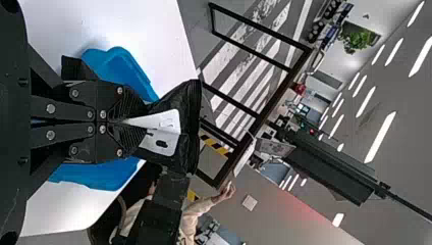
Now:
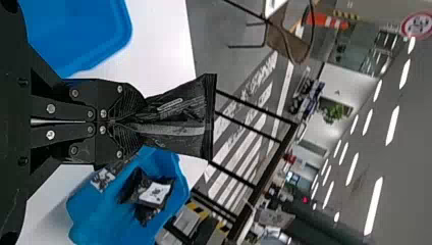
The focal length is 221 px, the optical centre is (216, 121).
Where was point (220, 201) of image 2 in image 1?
[227, 131]
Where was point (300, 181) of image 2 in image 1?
[309, 113]
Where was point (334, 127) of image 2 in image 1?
[355, 57]
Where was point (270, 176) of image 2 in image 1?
[274, 106]
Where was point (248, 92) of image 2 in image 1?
[260, 13]
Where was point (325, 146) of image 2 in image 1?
[341, 78]
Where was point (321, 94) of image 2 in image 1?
[346, 18]
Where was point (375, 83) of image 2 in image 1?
[414, 5]
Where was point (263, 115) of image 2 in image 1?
[276, 43]
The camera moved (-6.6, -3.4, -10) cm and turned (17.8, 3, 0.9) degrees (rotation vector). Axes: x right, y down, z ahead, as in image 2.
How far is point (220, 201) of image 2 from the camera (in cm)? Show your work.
In image 1: (227, 131)
Lens distortion: small
Corrected for the turn = (227, 131) rotated by (-17.8, -3, -0.9) degrees = (216, 203)
Parallax in x = 216 - 220 = -4 px, too small to triangulate
Depth ≈ 476.4 cm
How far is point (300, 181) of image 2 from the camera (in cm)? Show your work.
In image 1: (309, 113)
Lens distortion: small
Corrected for the turn = (309, 113) rotated by (-17.8, -3, -0.9) degrees = (299, 181)
Parallax in x = 299 - 300 = -1 px, too small to triangulate
Depth ≈ 864.1 cm
